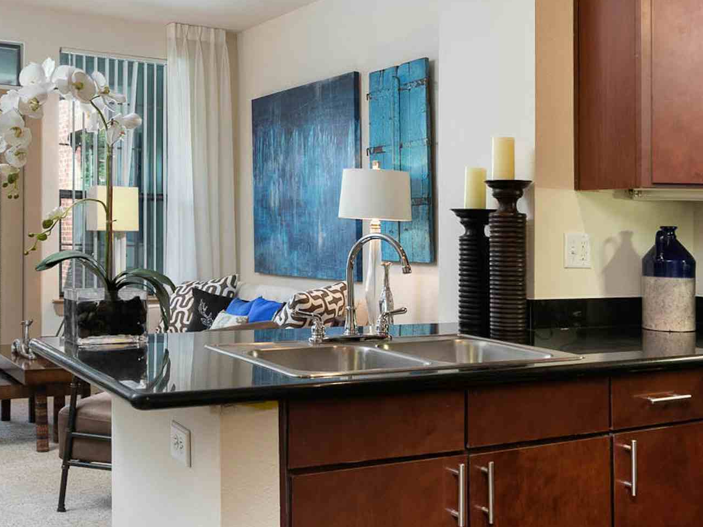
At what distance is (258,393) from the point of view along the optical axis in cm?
166

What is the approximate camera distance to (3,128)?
220 centimetres

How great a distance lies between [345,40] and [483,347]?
370 cm

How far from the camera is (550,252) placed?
275 cm

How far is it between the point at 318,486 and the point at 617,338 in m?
1.13

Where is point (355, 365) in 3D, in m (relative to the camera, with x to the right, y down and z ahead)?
(0.01, 0.23, 2.29)

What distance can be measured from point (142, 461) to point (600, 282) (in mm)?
1415

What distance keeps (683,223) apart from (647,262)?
0.31 meters

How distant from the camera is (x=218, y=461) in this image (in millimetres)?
1703

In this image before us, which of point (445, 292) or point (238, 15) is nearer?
point (445, 292)

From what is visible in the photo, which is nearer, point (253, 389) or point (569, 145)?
point (253, 389)

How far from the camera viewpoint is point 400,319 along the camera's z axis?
5.51 meters

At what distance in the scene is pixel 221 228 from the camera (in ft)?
22.8

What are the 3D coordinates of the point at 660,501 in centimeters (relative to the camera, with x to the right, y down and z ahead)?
(68, 52, 213)

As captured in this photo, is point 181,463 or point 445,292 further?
point 445,292

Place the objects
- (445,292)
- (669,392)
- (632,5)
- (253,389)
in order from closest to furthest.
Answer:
1. (253,389)
2. (669,392)
3. (632,5)
4. (445,292)

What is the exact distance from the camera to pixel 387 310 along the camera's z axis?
236cm

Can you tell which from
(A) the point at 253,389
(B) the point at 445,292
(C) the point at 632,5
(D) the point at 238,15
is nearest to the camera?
(A) the point at 253,389

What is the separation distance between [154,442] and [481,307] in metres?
0.99

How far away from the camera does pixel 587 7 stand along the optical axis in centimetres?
270

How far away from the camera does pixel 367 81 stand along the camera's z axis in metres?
5.50

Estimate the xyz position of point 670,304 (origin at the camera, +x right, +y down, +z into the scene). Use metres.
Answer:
(0.88, 0.11, 2.67)

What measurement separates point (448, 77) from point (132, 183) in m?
4.14
